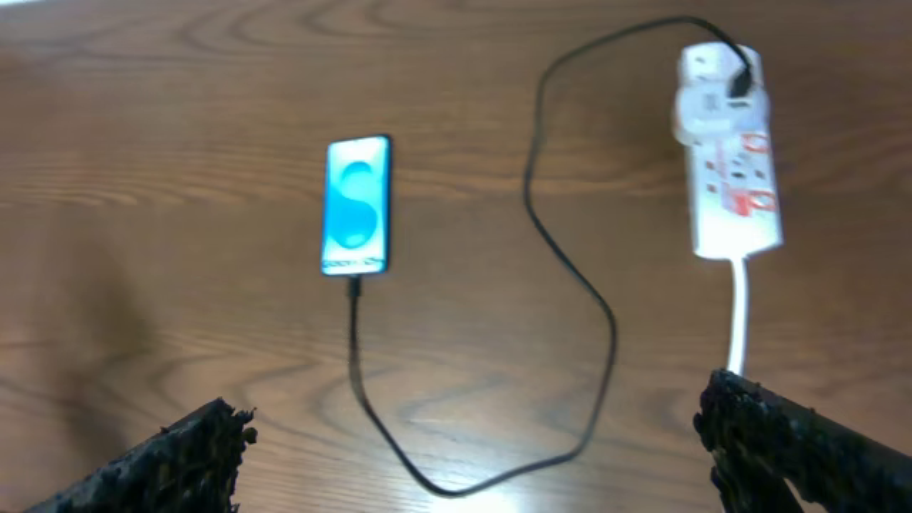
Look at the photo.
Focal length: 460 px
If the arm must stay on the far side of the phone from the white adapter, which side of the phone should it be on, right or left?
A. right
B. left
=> B.
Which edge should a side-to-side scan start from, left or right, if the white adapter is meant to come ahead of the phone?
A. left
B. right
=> B.
